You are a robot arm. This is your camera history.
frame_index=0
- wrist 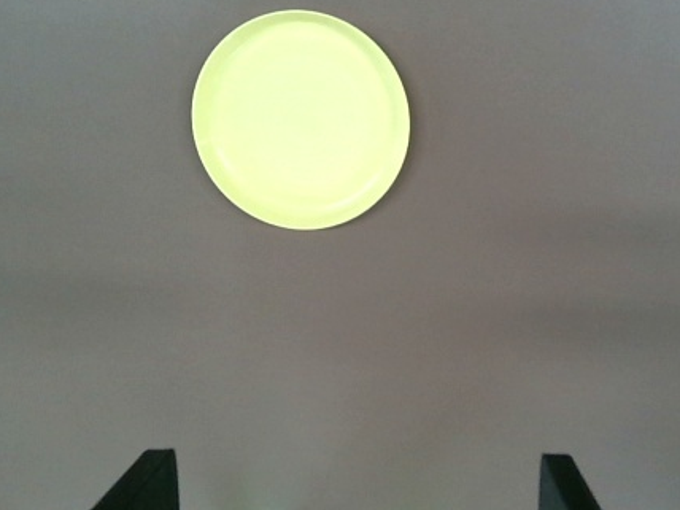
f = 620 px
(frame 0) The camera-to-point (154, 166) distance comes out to 22.4 in.
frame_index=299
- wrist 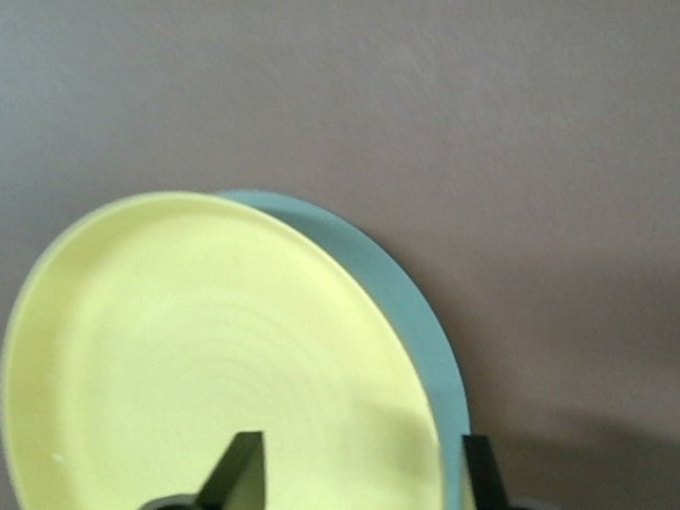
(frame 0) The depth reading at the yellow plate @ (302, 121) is 21.3 in.
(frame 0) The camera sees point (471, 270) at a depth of 22.6 in.
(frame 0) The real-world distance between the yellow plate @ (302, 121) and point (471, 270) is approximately 8.1 in.
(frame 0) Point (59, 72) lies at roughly 21.7 in from the camera.
